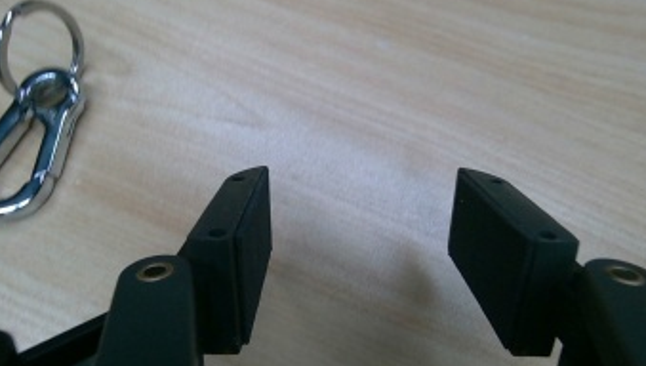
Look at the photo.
**Question:** What's the camera depth reading for the carabiner at pixel (20,143)? Answer in millimetres. Digits only.
**Answer:** 126

**Question:** What's the camera depth reading for the surface at (223,254)? Answer in millimetres. Digits only.
**Answer:** 68

**Question:** What's the camera depth reading for the surface at (309,128)? Answer in millimetres. Digits only.
**Answer:** 133

**Question:** What's the camera depth reading for the surface at (241,265)? Answer in millimetres. Digits only.
**Answer:** 71

**Question:** What's the camera depth reading for the surface at (58,86)? Answer in millimetres. Digits only.
**Answer:** 128

